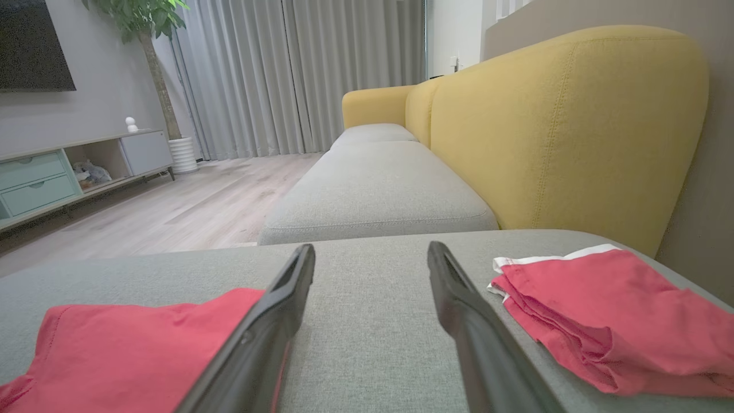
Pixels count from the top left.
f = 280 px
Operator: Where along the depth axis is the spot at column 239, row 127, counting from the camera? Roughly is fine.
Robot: 3.5 meters
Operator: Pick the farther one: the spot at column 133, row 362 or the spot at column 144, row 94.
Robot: The spot at column 144, row 94
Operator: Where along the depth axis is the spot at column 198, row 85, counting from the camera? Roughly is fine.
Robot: 3.4 meters
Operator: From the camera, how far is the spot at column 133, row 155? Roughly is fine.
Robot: 2.3 meters
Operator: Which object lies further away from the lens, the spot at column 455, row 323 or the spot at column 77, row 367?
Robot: The spot at column 77, row 367
